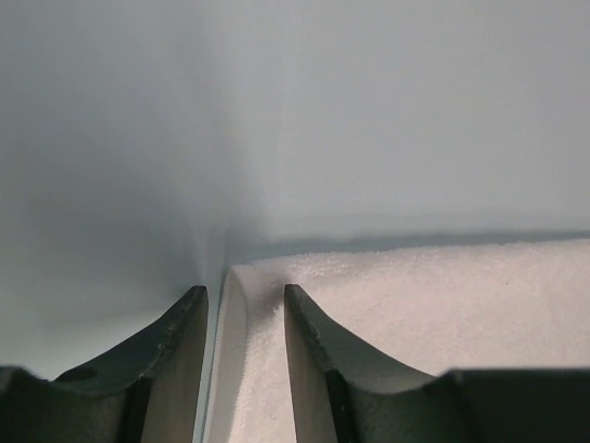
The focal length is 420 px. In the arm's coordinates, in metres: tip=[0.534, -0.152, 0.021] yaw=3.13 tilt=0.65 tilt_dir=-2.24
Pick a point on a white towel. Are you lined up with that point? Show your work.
White towel: at (495, 305)
Where the gripper would land if it went straight down: (234, 285)
Offset right in the picture ≈ 0.158 m
Offset up in the picture ≈ -0.048 m
Picture right, in the arm's axes = (cos(yaw), sin(yaw)) = (cos(3.13), sin(3.13)) = (-1.000, 0.012)
Picture up, in the arm's axes = (-sin(yaw), cos(yaw)) = (-0.012, -1.000)
Move = offset right × picture right + offset up × picture up = 0.158 × (-1.000, 0.012) + (-0.048) × (-0.012, -1.000) = (-0.157, 0.050) m
New position = tip + move = (0.534, -0.152) + (-0.157, 0.050) = (0.377, -0.102) m
Length of the move = √((-0.157)² + 0.050²) = 0.165 m
Lined up (within 0.02 m)? 0.165 ≥ 0.02, so no
